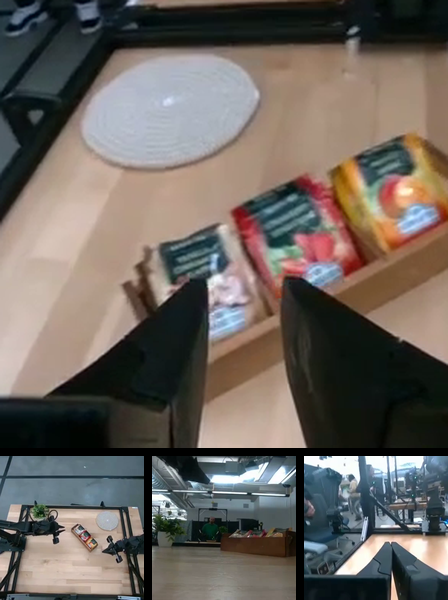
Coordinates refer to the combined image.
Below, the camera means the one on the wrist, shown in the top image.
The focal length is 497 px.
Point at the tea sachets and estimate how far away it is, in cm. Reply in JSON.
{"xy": [304, 227], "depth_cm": 33.4}
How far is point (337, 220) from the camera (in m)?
0.339
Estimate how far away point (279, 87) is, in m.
0.544
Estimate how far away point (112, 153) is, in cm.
51.1
